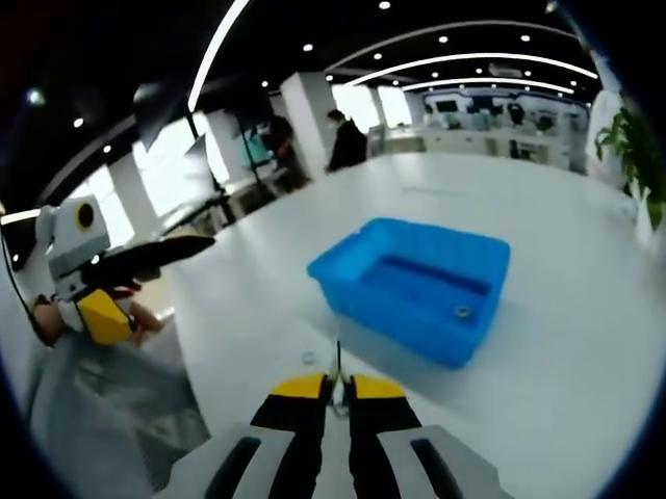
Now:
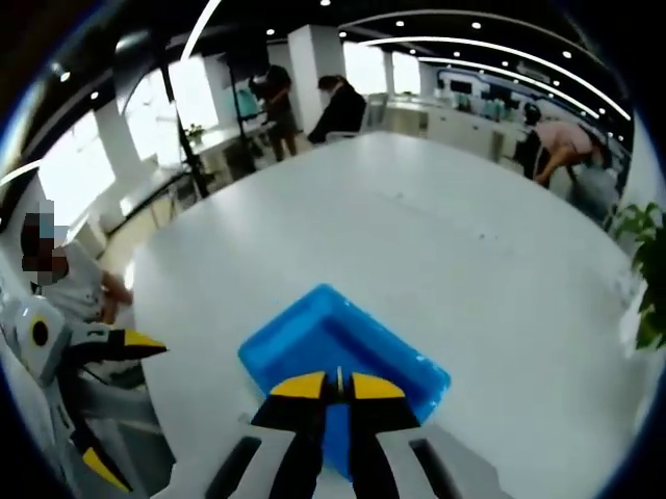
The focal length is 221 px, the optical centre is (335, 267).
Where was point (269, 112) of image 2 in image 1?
[278, 159]
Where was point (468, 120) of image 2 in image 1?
[461, 134]
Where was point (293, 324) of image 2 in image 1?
[354, 256]
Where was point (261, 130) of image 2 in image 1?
[274, 177]
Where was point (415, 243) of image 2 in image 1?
[440, 208]
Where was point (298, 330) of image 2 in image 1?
[357, 265]
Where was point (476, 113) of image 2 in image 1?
[466, 128]
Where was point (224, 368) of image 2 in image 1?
[280, 321]
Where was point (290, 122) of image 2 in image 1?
[298, 170]
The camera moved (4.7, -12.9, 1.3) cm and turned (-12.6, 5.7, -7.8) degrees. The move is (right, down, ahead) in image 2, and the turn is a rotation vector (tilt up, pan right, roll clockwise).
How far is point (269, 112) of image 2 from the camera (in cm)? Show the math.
Match in image 1: (278, 159)
Lens distortion: too large to triangulate
Estimated depth ≈ 178.2 cm
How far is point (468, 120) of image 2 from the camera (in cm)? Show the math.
Match in image 1: (461, 134)
Lens distortion: too large to triangulate
Estimated depth ≈ 162.0 cm
